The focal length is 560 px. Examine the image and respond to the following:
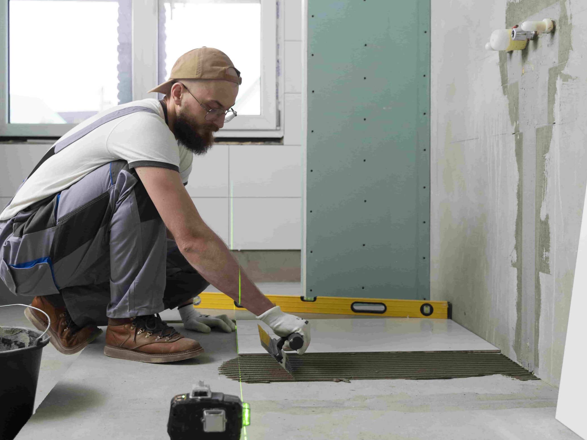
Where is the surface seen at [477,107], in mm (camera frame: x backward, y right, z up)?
(-1828, 597, 363)

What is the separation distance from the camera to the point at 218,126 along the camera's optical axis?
1.71m

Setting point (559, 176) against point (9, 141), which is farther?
point (9, 141)

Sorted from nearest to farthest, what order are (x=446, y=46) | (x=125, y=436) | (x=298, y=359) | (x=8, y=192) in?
(x=125, y=436)
(x=298, y=359)
(x=446, y=46)
(x=8, y=192)

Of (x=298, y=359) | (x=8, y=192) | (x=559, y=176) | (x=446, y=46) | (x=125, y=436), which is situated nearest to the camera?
(x=125, y=436)

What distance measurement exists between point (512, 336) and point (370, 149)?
926 mm

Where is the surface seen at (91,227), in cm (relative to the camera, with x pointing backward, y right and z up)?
(-155, -56, -2)

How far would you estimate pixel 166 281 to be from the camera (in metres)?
1.80

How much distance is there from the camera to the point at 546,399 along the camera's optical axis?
49.3 inches

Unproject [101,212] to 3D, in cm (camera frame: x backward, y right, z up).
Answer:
(-154, -53, 2)

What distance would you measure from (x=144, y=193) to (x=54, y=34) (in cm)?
206

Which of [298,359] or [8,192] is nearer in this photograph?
[298,359]

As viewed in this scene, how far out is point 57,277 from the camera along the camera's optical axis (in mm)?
1576

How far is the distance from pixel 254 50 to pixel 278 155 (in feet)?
2.10

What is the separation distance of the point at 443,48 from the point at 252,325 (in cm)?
124

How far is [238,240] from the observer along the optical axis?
3.08m

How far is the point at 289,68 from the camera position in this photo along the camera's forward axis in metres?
3.10

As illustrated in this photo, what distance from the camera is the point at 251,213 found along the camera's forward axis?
10.1ft

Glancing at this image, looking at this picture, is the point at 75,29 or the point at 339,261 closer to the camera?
the point at 339,261

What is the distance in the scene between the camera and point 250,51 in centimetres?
319

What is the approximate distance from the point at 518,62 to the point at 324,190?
0.89m

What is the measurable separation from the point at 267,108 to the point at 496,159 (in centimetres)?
173

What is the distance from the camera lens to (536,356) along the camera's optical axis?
1.43m
